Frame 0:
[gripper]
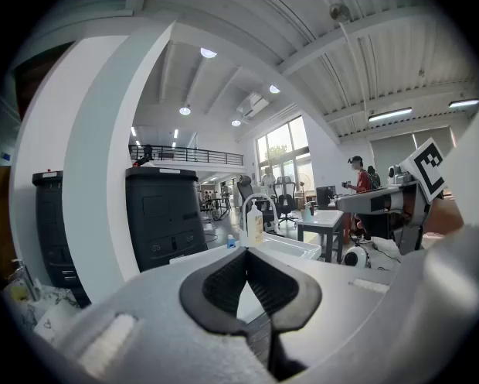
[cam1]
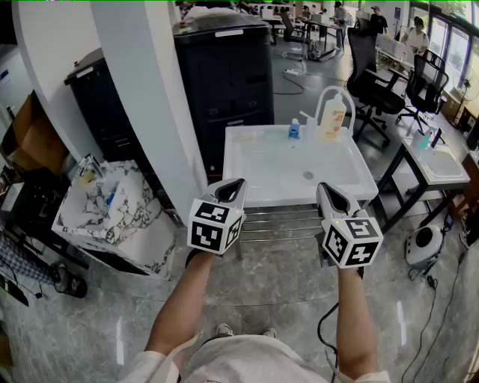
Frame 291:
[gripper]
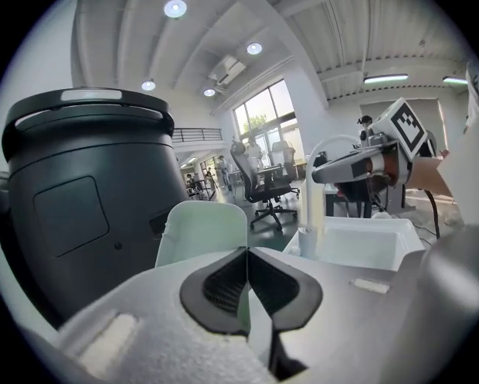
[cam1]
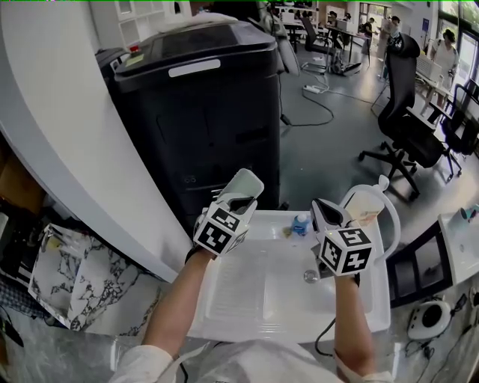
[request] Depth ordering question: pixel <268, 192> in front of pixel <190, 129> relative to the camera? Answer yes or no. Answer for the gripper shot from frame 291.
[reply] yes
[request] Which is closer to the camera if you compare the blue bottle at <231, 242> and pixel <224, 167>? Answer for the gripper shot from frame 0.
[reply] In the comparison between the blue bottle at <231, 242> and pixel <224, 167>, the closer to the camera is the blue bottle at <231, 242>.
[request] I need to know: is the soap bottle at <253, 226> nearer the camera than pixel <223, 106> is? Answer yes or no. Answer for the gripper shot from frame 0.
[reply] yes
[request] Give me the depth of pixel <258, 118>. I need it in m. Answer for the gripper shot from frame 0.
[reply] Seen from the camera, pixel <258, 118> lies at a depth of 5.40 m.
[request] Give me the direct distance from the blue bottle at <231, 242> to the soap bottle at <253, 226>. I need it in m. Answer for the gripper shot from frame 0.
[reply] Taking depth into account, the blue bottle at <231, 242> and the soap bottle at <253, 226> are 0.18 m apart.
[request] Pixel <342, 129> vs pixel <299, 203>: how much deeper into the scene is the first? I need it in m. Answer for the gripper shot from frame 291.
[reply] The distance from the camera to pixel <342, 129> exceeds that to pixel <299, 203> by 0.69 m.
